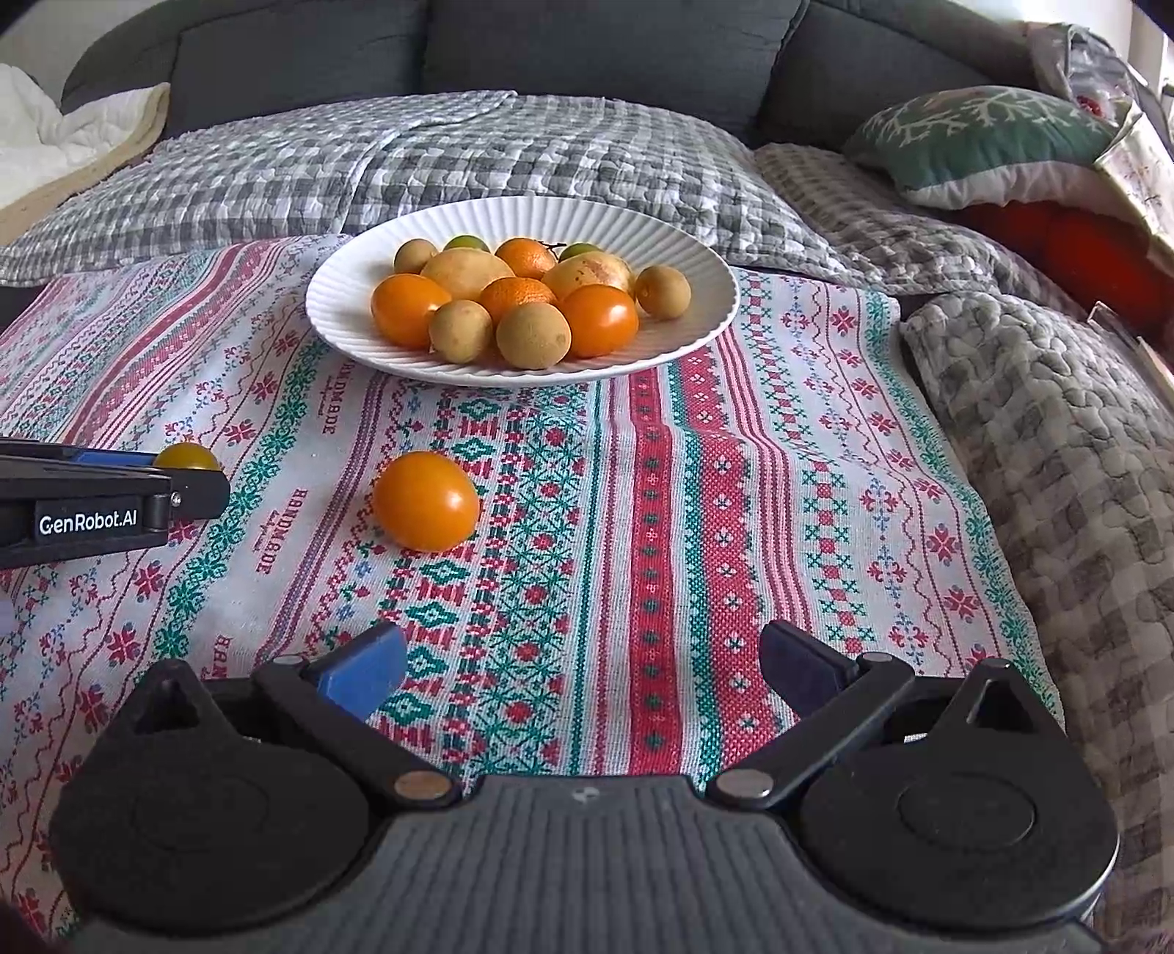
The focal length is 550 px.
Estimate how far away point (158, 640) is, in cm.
14.4
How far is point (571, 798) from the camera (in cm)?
5.5
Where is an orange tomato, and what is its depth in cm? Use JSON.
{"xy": [425, 501], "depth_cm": 16.9}
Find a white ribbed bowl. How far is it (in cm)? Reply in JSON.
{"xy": [340, 289], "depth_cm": 24.3}
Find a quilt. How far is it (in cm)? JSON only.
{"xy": [711, 494], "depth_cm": 20.3}
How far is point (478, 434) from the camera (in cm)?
21.1
